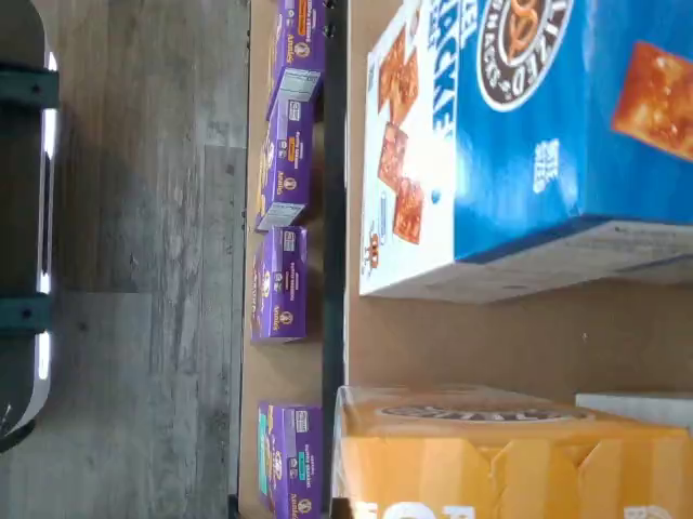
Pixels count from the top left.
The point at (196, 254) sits 41.2 inches from the camera.
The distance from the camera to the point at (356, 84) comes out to 14.9 inches.
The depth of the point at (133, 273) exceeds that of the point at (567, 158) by 33.5 inches.
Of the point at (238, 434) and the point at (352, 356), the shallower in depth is the point at (352, 356).
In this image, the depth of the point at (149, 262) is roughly 40.5 inches.
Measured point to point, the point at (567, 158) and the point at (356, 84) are 9.1 inches apart.
